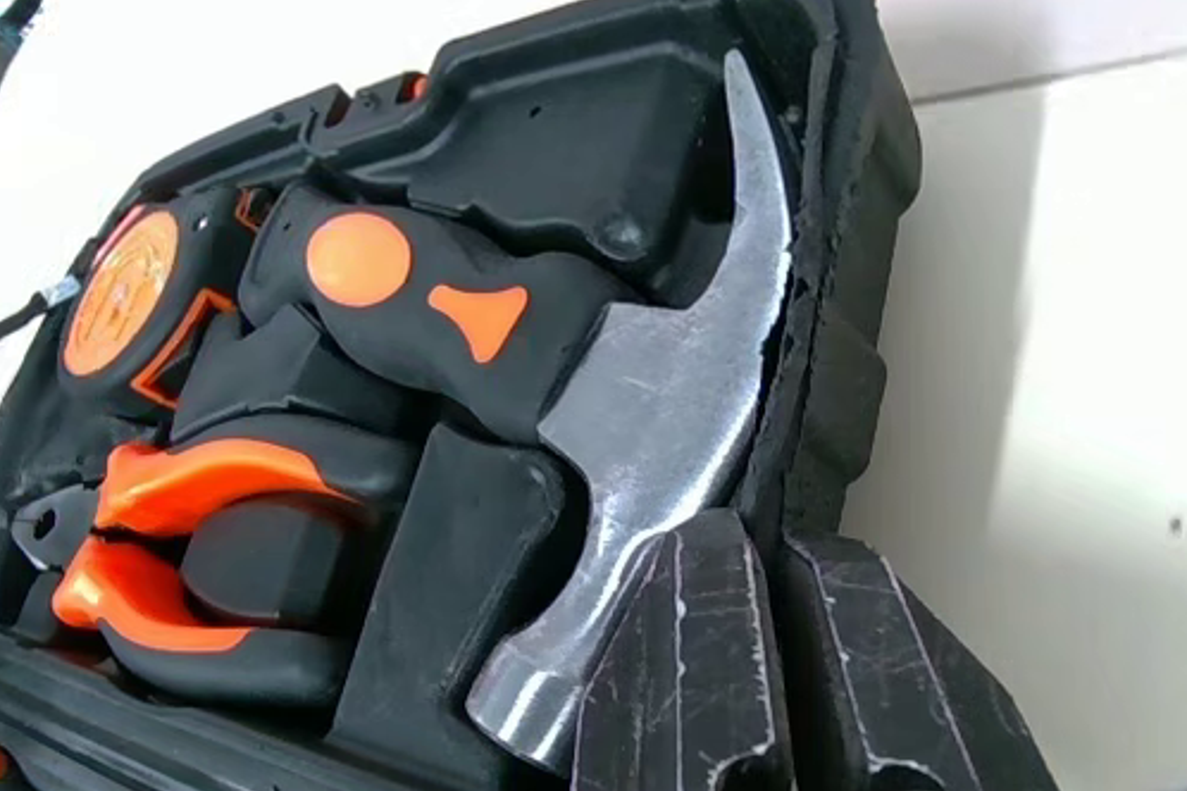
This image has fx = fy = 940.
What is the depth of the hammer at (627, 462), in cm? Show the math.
Real span ≈ 8.2 cm
Edge pixels: (488, 735), (778, 169)
Span in pixels = √((778 − 488)² + (735 − 169)²) = 636 px
Depth = focal length × real span / span in pixels = 940 × 8.2 / 636 = 12.1 cm
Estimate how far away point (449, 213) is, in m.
0.169
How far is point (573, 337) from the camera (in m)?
0.135
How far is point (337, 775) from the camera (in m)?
0.127
